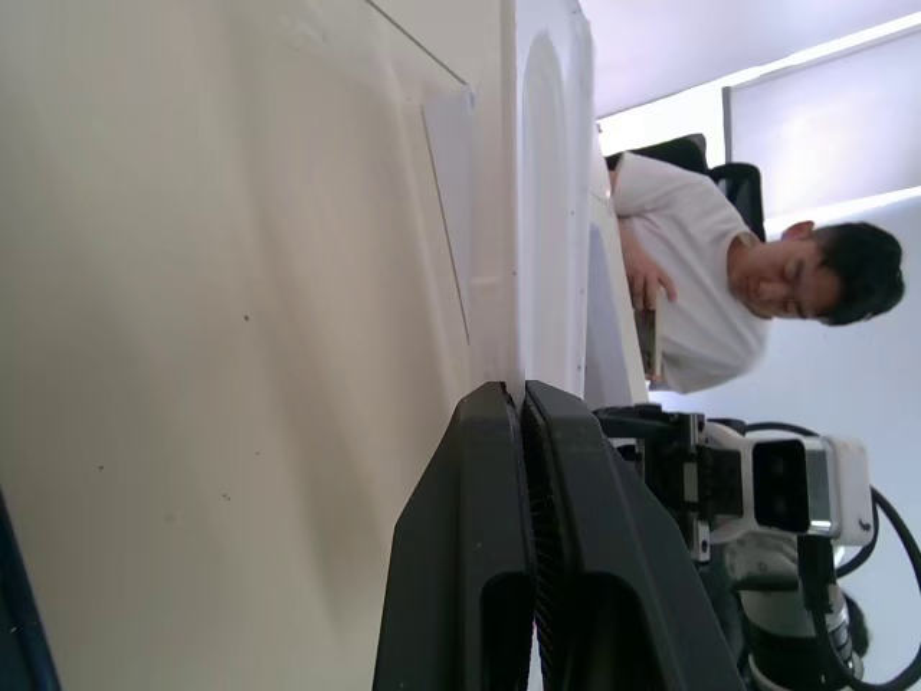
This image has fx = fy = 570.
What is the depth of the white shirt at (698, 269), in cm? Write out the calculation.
Actual size: about 40.2 cm
Edges: (668, 164), (730, 379)
Apparent size = sqrt((730 - 668)^2 + (379 - 164)^2) = 224 px
Distance from the camera = focal length * actual size / apparent size = 570 * 40.2 / 224 = 102.3 cm
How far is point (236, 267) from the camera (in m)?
0.162
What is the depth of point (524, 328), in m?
0.093
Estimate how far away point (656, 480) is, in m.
0.289
